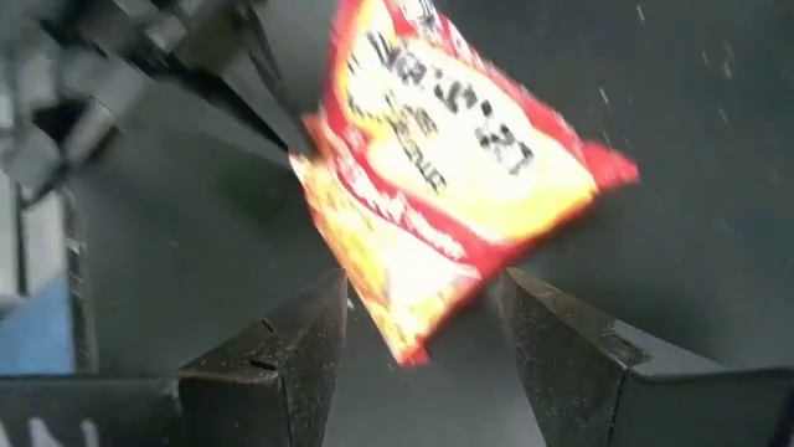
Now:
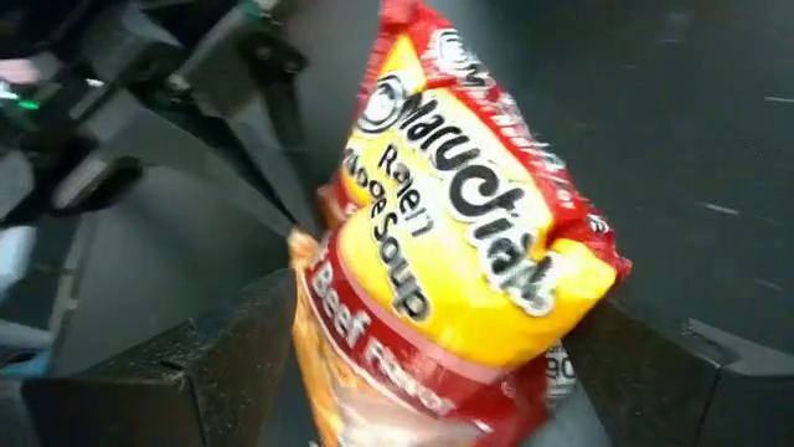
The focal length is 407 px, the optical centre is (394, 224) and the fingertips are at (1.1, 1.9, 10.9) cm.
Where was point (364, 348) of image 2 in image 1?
[404, 219]
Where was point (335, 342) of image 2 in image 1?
[379, 217]
